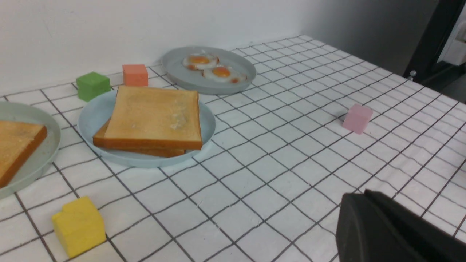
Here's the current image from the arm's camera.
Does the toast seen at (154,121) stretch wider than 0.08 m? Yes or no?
yes
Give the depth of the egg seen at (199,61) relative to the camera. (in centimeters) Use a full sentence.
The distance from the camera to the egg seen at (199,61) is 66.4 cm.
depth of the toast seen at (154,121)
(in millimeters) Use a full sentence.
The toast seen at (154,121) has a depth from the camera of 423 mm.
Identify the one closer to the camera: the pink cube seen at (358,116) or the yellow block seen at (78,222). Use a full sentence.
Looking at the pink cube seen at (358,116) and the yellow block seen at (78,222), what sits nearer the lens is the yellow block.
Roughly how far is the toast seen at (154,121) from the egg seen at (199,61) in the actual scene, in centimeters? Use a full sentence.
The distance of the toast seen at (154,121) from the egg seen at (199,61) is about 27.6 cm.
